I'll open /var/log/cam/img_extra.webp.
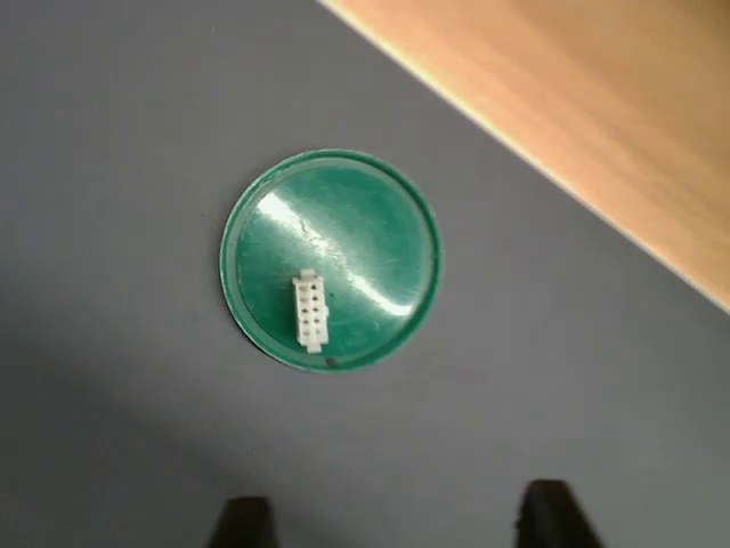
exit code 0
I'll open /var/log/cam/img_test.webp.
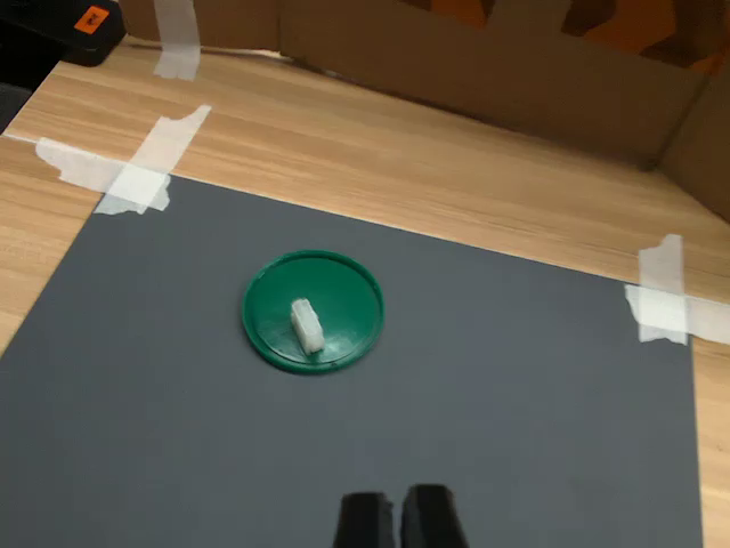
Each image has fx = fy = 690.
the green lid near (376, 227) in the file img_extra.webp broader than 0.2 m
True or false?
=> False
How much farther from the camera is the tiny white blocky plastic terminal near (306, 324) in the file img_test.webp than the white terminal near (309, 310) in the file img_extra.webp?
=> 0.138 m
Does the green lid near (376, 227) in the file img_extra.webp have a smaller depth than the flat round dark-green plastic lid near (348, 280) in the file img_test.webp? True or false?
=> True
